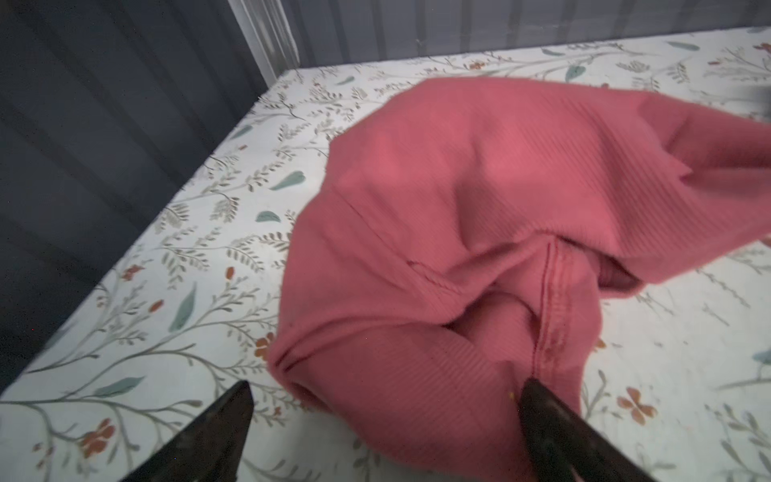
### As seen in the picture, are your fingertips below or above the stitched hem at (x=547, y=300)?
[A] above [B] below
B

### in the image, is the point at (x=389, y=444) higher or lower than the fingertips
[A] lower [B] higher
A

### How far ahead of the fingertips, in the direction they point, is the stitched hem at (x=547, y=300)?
0.018 m.

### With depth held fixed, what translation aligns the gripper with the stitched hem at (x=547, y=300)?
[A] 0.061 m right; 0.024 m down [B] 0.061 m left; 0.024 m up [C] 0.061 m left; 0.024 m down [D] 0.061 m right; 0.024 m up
D

